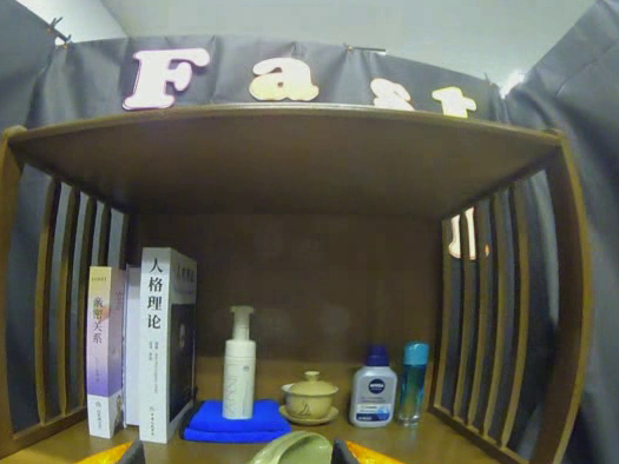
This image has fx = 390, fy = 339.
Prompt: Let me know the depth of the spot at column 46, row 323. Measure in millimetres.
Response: 345 millimetres

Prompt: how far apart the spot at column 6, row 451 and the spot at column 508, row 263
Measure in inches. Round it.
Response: 24 inches

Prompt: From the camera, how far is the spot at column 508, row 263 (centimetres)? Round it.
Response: 43 centimetres

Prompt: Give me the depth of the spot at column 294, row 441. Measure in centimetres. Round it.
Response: 29 centimetres

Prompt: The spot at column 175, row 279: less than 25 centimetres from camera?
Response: no

